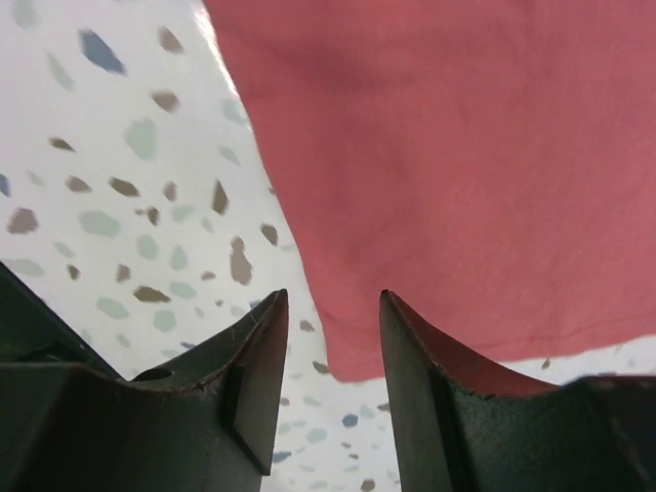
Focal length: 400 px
[INFO] the spot at pixel 58,313 z-depth: 9.6 inches
[INFO] the spot at pixel 262,276 depth: 8.9 inches
[INFO] d(the spot at pixel 528,182, the spot at pixel 628,340): 5.5 inches
[INFO] farther-by the spot at pixel 324,347 vs the spot at pixel 371,228: 1.8 inches
[INFO] more distant of the spot at pixel 628,340 / the spot at pixel 528,182: the spot at pixel 628,340
[INFO] the spot at pixel 58,313 ↔ the spot at pixel 324,347 distance: 6.4 inches
